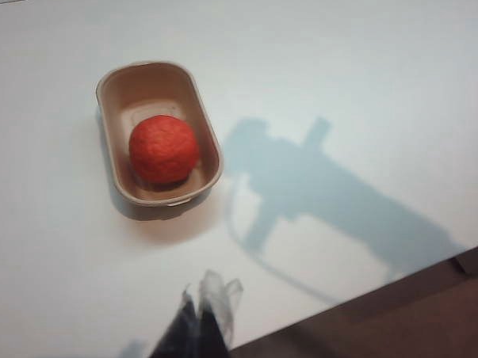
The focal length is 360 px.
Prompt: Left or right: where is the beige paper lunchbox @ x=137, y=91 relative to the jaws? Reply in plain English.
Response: The beige paper lunchbox @ x=137, y=91 lies to the gripper's left.

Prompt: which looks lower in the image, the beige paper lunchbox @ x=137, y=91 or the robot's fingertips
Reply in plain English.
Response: In the image, the robot's fingertips appear lower than the beige paper lunchbox @ x=137, y=91.

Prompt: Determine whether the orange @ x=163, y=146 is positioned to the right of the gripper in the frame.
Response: No

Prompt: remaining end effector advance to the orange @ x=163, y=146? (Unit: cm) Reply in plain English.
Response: The orange @ x=163, y=146 lies ahead of the gripper tips, along the gripper axis, by 26.5 centimetres.

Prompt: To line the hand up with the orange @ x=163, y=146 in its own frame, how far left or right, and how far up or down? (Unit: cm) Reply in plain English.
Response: The in-plane displacement from the gripper axis to the orange @ x=163, y=146 amounts to 6.2 centimetres left and 7.5 centimetres down.

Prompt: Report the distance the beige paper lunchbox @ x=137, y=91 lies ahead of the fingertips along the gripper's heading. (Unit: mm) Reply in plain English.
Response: Along the tool axis, the beige paper lunchbox @ x=137, y=91 sits beyond the tool tip by 384 millimetres.

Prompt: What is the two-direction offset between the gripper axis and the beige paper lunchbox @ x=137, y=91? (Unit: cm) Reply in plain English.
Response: The alignment correction needed for the beige paper lunchbox @ x=137, y=91 in the end effector's frame is 11.3 centimetres left and 5.4 centimetres down.

